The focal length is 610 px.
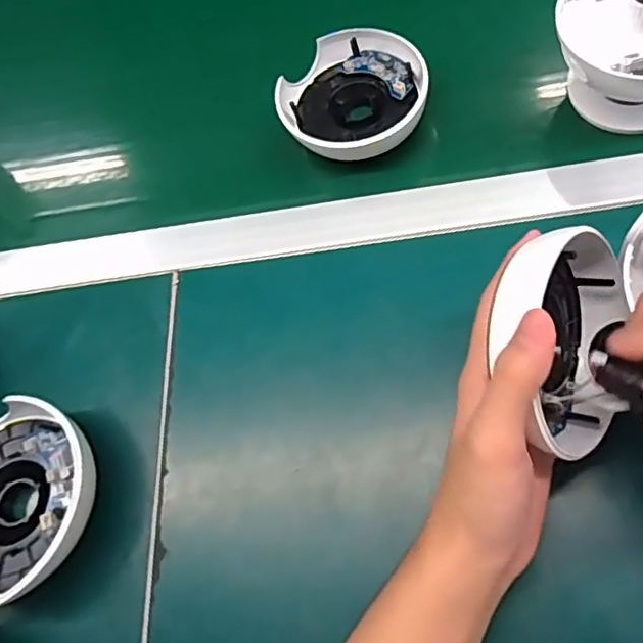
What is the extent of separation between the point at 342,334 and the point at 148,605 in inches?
7.64

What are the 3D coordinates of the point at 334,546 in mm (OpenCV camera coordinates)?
(11, 129, 381)

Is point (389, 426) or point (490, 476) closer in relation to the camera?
point (490, 476)

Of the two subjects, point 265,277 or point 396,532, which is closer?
point 396,532

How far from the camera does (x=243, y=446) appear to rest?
16.54 inches

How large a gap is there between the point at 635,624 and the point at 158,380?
327 mm

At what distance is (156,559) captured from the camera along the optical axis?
16.23 inches

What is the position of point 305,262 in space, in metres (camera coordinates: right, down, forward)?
(-0.009, -0.044, 0.440)

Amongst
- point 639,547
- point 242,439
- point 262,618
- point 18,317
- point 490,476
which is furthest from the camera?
point 18,317

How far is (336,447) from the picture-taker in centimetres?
40.2

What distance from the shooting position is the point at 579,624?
0.327 meters

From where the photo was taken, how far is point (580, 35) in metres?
0.384

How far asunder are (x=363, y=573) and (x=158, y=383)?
0.615 feet

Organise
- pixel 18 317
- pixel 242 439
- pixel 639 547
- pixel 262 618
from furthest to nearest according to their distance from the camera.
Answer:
1. pixel 18 317
2. pixel 242 439
3. pixel 262 618
4. pixel 639 547

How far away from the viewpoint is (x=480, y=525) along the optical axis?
0.277 m

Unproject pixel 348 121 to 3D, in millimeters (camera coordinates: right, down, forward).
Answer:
(23, -165, 486)

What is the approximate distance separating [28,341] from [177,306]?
0.113 m

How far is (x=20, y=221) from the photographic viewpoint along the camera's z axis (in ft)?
2.165

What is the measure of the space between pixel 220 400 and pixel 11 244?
14.18 inches

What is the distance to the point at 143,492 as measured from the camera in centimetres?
42.9

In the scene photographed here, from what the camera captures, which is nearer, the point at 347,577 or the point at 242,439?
the point at 347,577

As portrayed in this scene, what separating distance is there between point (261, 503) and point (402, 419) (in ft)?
0.327

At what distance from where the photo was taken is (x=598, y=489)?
0.354m
